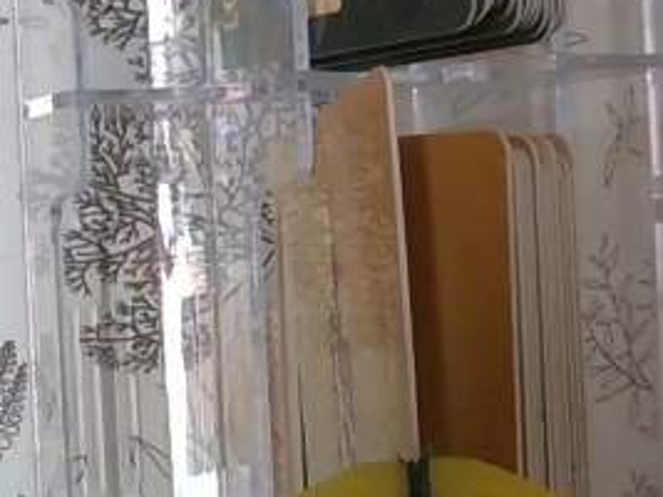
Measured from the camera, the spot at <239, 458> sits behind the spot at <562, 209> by 2.7 inches.
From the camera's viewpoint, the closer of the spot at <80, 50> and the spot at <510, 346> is the spot at <510, 346>.
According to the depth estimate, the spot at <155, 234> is 6.7 inches from the camera.
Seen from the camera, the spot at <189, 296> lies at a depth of 6.8 inches.
